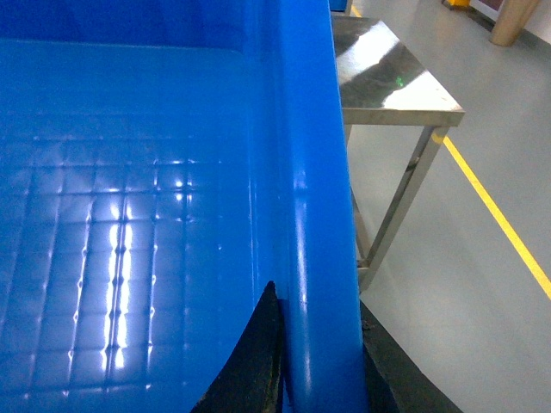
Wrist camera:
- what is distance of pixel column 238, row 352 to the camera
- Around 7 cm.
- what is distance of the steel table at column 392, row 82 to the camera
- Around 82 cm.
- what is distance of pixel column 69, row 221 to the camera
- Around 23 cm.
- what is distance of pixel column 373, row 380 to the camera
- Around 7 cm.
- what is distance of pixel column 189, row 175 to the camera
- Around 25 cm.
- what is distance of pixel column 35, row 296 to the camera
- Around 21 cm.
